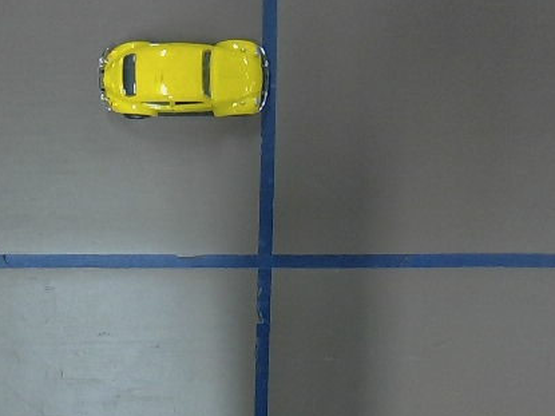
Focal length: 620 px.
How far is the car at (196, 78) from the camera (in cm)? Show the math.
True size ≈ 11.3 cm
Edge pixels: (99, 80), (268, 78)
Size in pixels = sqrt((268 - 99)^2 + (80 - 78)^2) = 169 px
Distance from the camera = focal length * true size / size in pixels = 620 * 11.3 / 169 = 41.5 cm
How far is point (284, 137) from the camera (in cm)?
43.6
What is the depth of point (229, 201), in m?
0.445
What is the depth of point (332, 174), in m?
0.440
